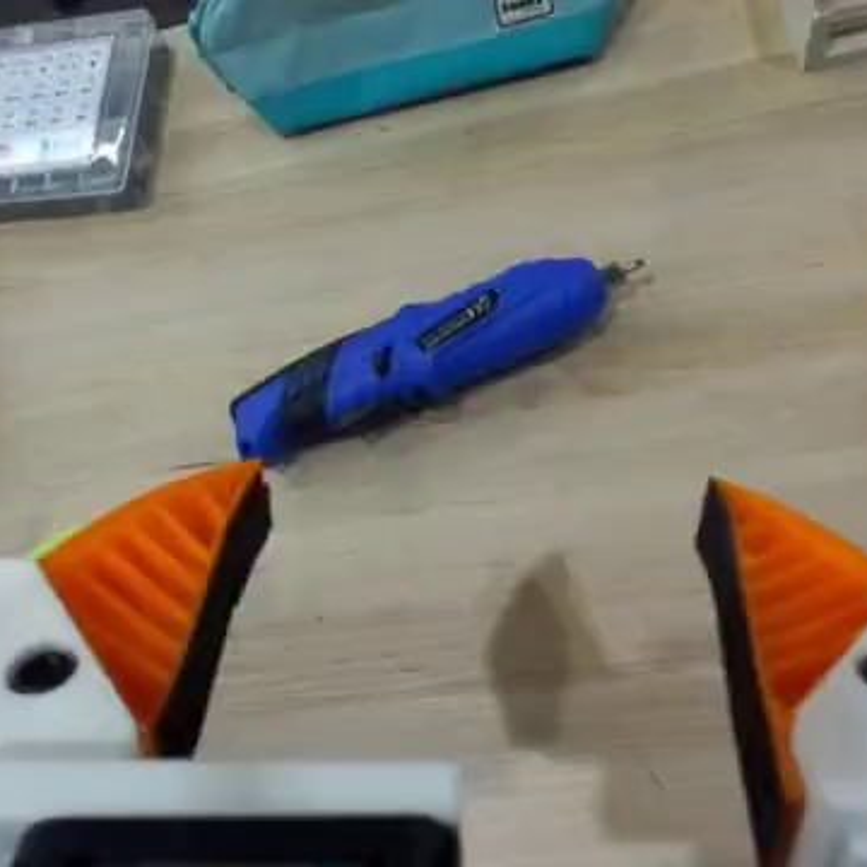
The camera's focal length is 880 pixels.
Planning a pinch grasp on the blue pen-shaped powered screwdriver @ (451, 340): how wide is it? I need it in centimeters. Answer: 5 centimeters wide.
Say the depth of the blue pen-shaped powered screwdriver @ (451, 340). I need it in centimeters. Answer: Roughly 43 centimeters from the viewpoint.
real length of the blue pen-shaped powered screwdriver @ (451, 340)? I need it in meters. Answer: It's about 0.23 meters long.
